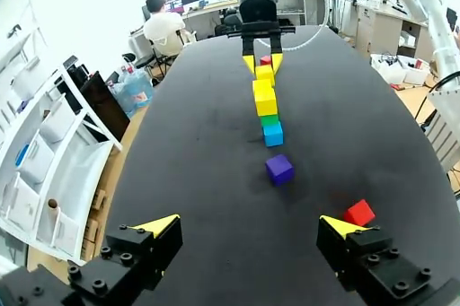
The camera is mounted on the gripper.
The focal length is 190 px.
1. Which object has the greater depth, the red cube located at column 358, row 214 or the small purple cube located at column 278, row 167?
The small purple cube is more distant.
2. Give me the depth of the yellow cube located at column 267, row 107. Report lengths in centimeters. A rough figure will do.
Close to 28cm.
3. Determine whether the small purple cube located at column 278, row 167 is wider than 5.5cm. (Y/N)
N.
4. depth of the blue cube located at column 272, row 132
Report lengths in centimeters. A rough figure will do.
The blue cube located at column 272, row 132 sits about 31cm away.
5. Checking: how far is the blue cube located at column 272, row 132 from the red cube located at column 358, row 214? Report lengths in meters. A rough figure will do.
It's about 0.19m.
